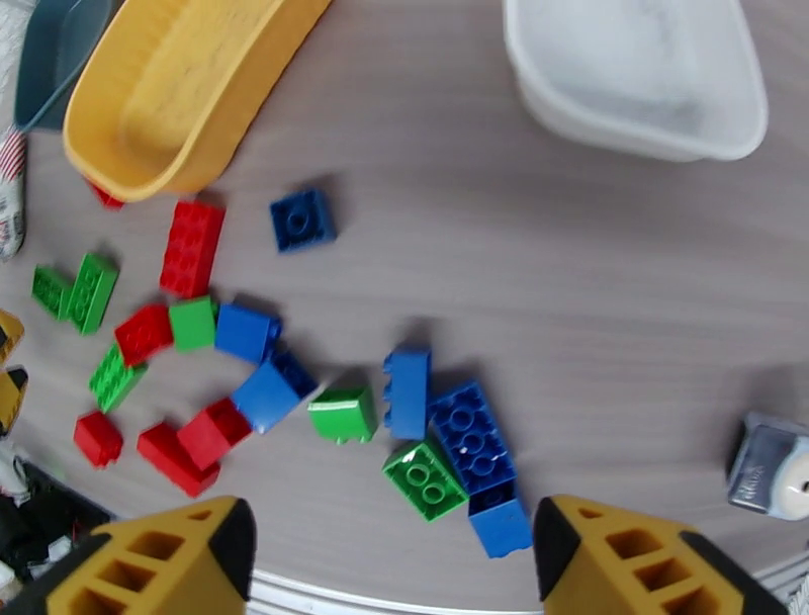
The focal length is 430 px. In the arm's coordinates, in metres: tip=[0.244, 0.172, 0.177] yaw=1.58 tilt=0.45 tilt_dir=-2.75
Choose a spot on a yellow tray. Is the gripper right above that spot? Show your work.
Yellow tray: pixel (178, 78)
Spot straight below the gripper: (455, 376)
Offset right in the image ≈ -0.209 m
Offset up in the image ≈ 0.225 m
Image right, in the arm's axes = (cos(yaw), sin(yaw)) = (cos(1.58), sin(1.58)) = (-0.009, 1.000)
Image up, in the arm's axes = (-sin(yaw), cos(yaw)) = (-1.000, -0.009)
Move = offset right × image right + offset up × image up = -0.209 × (-0.009, 1.000) + 0.225 × (-1.000, -0.009) = (-0.223, -0.211) m
Target = tip + move = (0.244, 0.172) + (-0.223, -0.211) = (0.021, -0.039) m
Distance to move = √((-0.223)² + (-0.211)²) = 0.307 m
Lined up (within 0.02 m)? 0.307 ≥ 0.02, so no
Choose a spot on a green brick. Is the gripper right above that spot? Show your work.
Green brick: pixel (417, 468)
Spot straight below the gripper: (455, 376)
Offset right in the image ≈ -0.021 m
Offset up in the image ≈ -0.055 m
Image right, in the arm's axes = (cos(yaw), sin(yaw)) = (cos(1.58), sin(1.58)) = (-0.009, 1.000)
Image up, in the arm's axes = (-sin(yaw), cos(yaw)) = (-1.000, -0.009)
Move = offset right × image right + offset up × image up = -0.021 × (-0.009, 1.000) + (-0.055) × (-1.000, -0.009) = (0.055, -0.021) m
Target = tip + move = (0.244, 0.172) + (0.055, -0.021) = (0.299, 0.151) m
Distance to move = √(0.055² + (-0.021)²) = 0.059 m
Lined up (within 0.02 m)? 0.059 ≥ 0.02, so no
